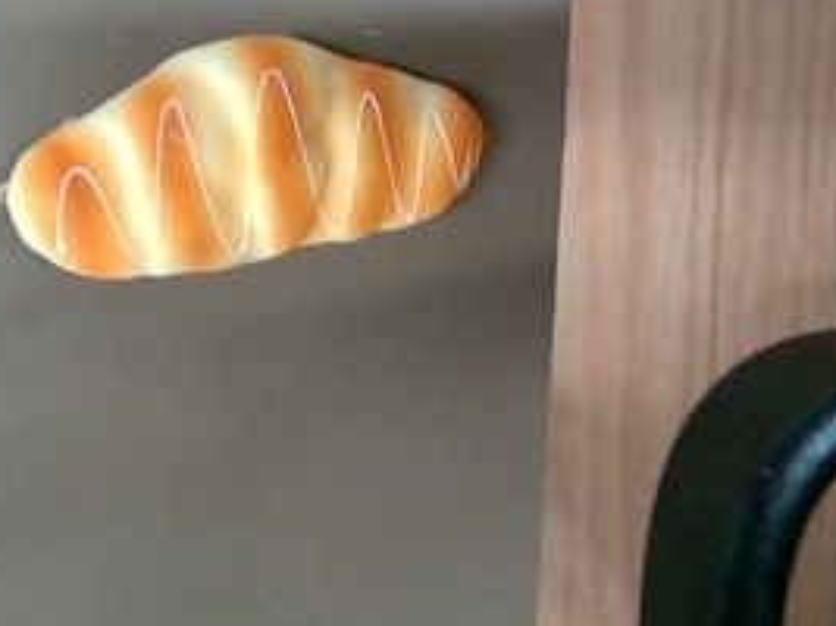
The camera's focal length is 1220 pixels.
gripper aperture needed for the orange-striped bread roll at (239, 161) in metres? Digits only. 0.061
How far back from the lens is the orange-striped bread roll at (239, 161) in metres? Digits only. 0.321
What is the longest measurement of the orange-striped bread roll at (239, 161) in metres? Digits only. 0.133
